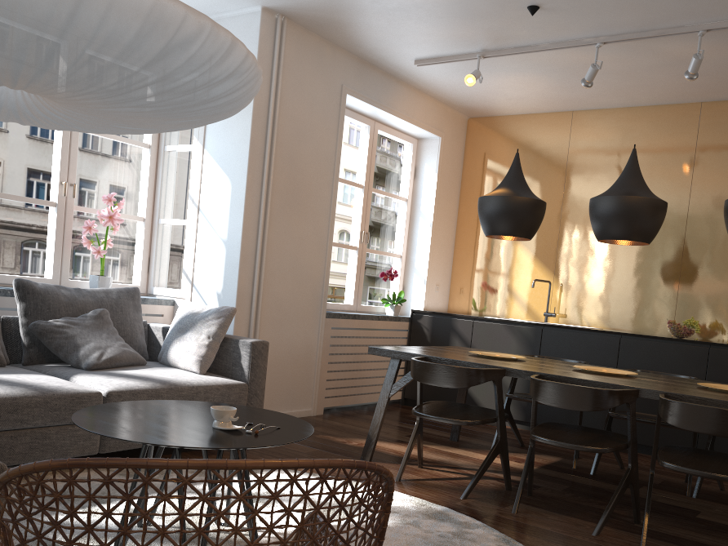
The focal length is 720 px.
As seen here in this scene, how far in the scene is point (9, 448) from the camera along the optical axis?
3.06 m

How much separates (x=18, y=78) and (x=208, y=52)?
0.49 metres

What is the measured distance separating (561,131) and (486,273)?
1.45m

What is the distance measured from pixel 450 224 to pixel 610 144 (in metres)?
1.62

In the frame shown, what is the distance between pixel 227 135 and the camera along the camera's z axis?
16.5 ft

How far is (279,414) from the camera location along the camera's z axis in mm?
2877

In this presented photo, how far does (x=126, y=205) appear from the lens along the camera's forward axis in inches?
2041

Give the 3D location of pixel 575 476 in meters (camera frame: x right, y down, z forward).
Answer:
(1.30, 1.25, 4.33)

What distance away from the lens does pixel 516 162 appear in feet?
14.5

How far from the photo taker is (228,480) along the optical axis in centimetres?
109

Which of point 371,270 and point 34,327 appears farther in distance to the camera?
point 371,270

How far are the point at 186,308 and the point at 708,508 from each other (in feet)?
10.6

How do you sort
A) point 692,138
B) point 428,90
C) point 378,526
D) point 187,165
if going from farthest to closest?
1. point 187,165
2. point 428,90
3. point 692,138
4. point 378,526

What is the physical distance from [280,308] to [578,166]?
3058mm

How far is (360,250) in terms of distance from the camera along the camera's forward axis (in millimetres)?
6321

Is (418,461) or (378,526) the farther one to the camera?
(418,461)

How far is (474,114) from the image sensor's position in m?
7.05

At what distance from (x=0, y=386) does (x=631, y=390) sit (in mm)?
2835

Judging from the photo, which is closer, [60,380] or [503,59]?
[60,380]

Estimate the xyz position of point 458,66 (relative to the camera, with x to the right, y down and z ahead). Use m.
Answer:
(0.72, -1.57, 5.70)

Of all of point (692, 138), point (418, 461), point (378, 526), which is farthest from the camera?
point (692, 138)

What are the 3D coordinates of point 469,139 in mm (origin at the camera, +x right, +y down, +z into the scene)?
(1031, -1287, 7168)

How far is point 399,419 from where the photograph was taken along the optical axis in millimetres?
5794
